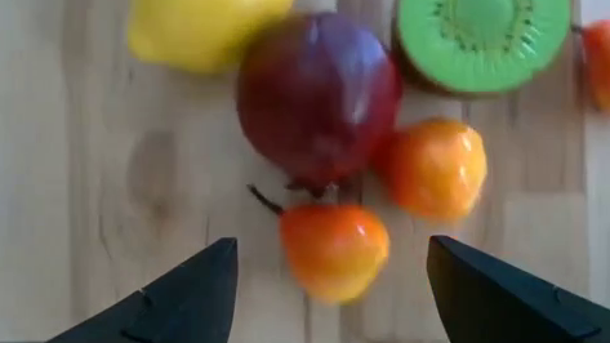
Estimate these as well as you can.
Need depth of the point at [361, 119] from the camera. Around 10.9 cm.
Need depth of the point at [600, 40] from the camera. Around 13.7 cm.
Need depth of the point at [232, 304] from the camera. Around 9.8 cm.
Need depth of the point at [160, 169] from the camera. Around 14.7 cm.
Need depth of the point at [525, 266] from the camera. Around 14.5 cm.
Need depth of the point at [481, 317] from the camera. Around 8.0 cm.
